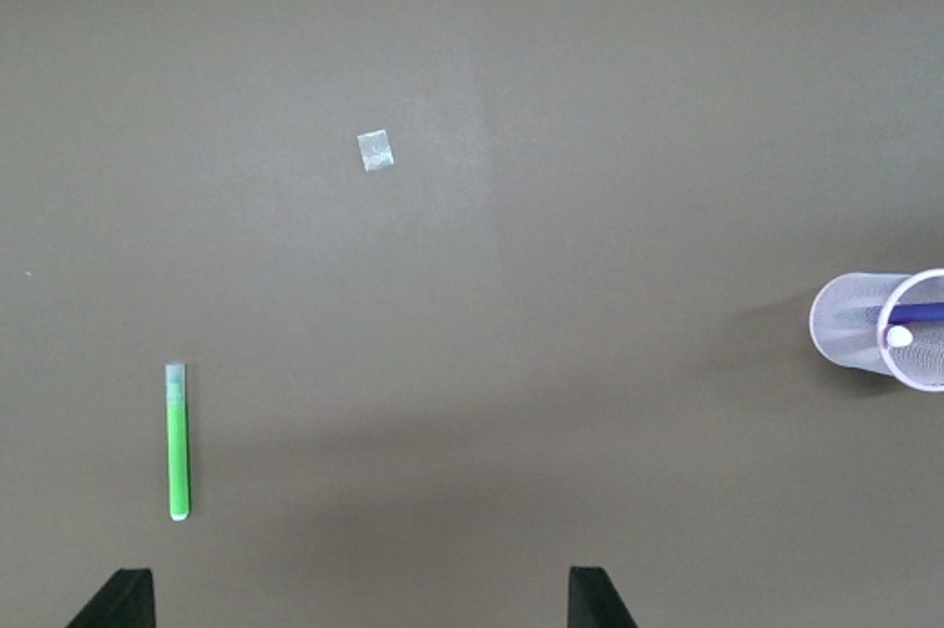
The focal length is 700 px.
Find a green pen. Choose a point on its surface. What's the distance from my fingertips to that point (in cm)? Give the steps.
Where the fingertips would meet: pixel (363, 582), depth: about 16.4 cm
Green pen: pixel (180, 444), depth: about 58.0 cm
Ahead = object depth - fingertip depth = 58.0 - 16.4 = 41.6 cm
Right of the fingertips: about -17.8 cm
Down from the fingertips: about 4.3 cm
Total distance = sqrt(ahead^2 + right^2 + down^2) = sqrt(41.6^2 + (-17.8)^2 + 4.3^2) = 45.5 cm
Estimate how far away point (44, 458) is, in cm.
58.7
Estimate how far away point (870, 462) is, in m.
0.605
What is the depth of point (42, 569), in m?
0.594
